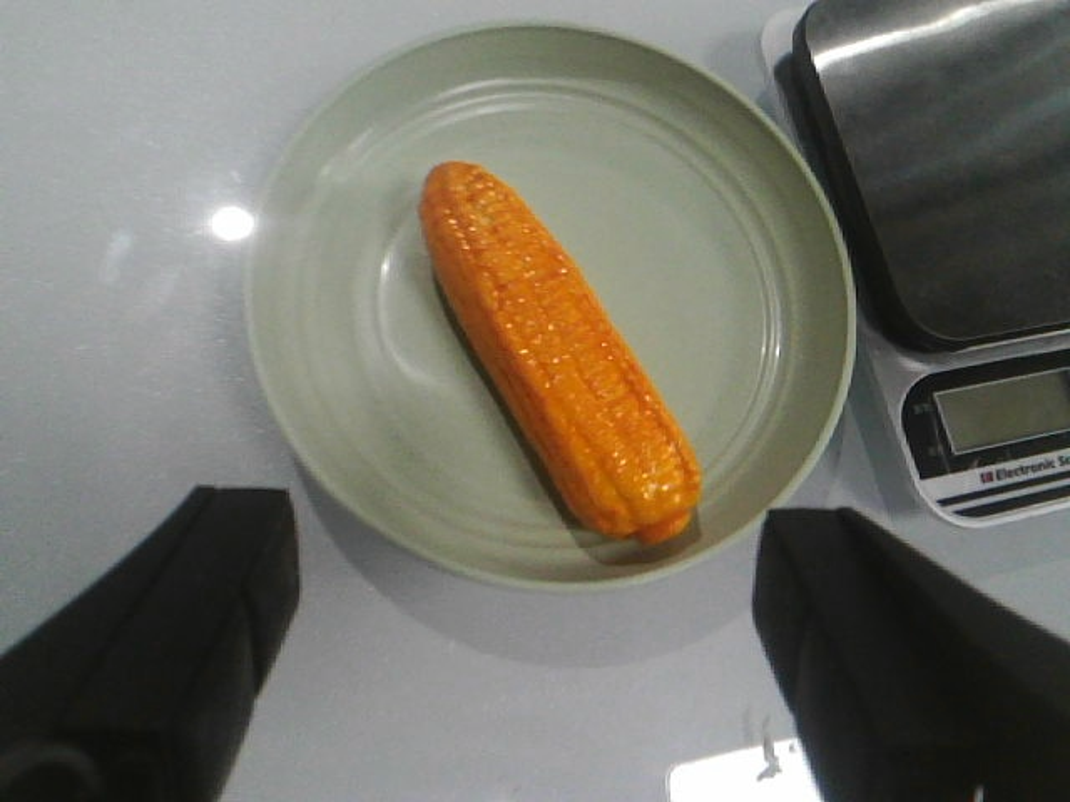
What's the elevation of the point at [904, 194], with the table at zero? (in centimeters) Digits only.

3.8

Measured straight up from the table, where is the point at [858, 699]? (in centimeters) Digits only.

19.0

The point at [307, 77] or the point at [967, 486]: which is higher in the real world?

point at [967, 486]

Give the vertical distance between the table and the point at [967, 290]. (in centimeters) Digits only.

3.7

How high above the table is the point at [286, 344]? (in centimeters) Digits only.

1.9

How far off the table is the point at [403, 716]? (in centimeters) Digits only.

0.0

